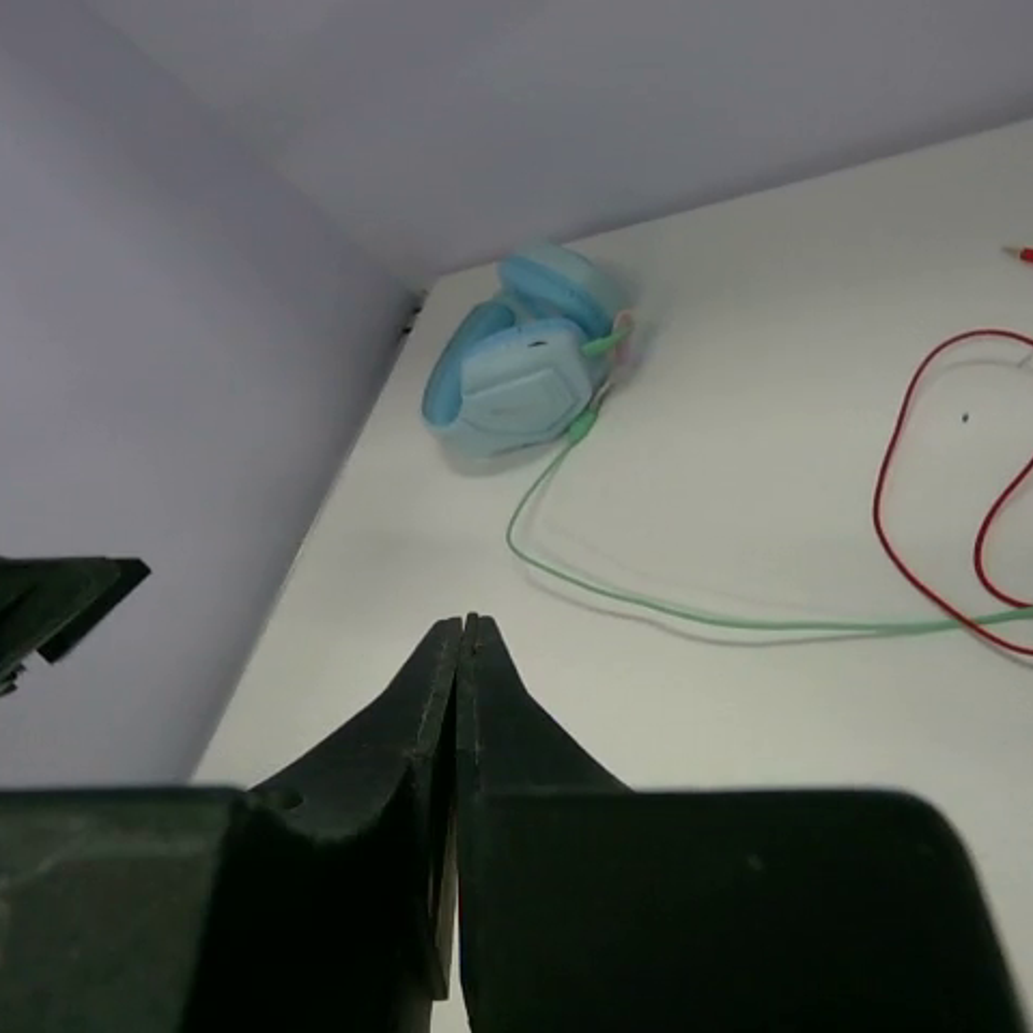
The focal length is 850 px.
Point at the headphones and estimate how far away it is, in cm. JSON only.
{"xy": [528, 360], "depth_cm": 63.3}
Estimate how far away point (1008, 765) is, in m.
0.372
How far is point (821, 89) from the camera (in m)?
0.585
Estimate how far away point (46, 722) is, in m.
0.800
